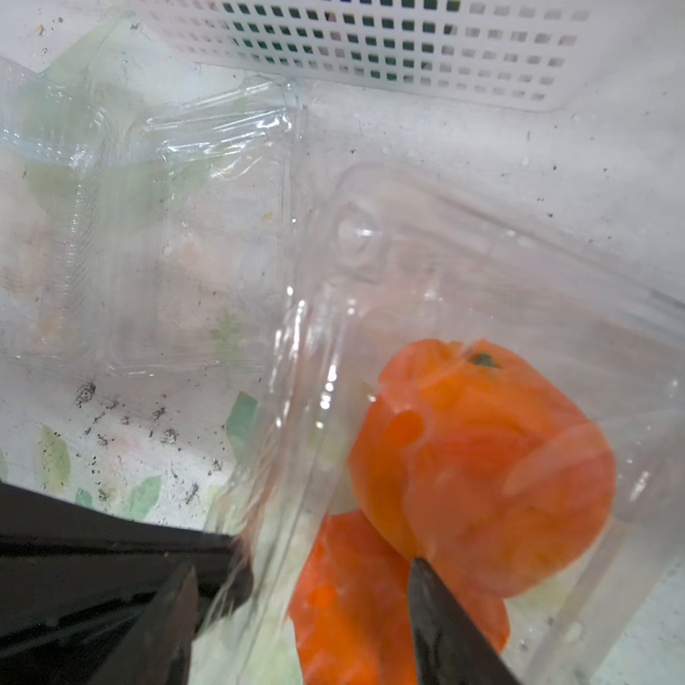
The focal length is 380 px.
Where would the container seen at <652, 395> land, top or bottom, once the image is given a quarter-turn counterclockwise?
top
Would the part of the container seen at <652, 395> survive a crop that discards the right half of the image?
no
